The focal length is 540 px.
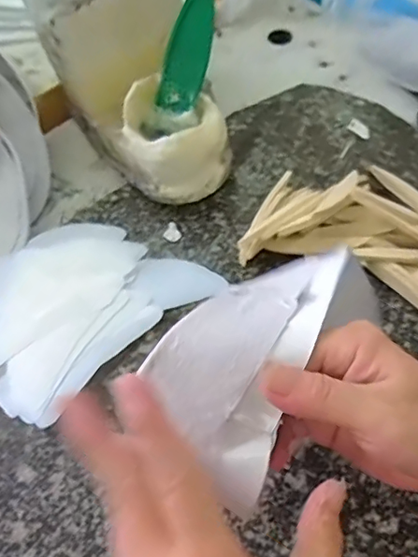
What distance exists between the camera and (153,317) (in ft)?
1.293

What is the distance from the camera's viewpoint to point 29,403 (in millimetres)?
366

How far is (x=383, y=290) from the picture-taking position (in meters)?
0.394

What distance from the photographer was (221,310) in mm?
236

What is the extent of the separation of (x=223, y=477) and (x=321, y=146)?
0.344m

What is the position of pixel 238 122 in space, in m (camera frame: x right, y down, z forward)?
(0.029, -0.134, 0.505)

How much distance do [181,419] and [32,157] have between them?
0.353 m

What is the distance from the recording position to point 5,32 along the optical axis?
23.63 inches

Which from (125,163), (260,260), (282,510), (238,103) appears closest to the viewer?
(282,510)

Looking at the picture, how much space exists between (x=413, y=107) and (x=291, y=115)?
120mm

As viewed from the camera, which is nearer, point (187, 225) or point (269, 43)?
point (187, 225)

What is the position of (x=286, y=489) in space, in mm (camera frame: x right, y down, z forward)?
(49, 132, 320)

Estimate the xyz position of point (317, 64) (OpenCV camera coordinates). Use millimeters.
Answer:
(112, -211, 575)

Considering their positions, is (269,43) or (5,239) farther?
(269,43)

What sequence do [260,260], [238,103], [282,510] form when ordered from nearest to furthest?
[282,510] → [260,260] → [238,103]

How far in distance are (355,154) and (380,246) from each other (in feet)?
0.355

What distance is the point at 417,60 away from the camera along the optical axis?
1.675ft

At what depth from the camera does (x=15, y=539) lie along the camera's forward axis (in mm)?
322

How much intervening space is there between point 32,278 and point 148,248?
3.45 inches

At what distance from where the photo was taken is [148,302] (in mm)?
401

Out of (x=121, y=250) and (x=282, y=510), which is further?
(x=121, y=250)

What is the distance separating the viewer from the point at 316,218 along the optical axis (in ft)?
1.250

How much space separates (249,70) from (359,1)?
12.8 cm
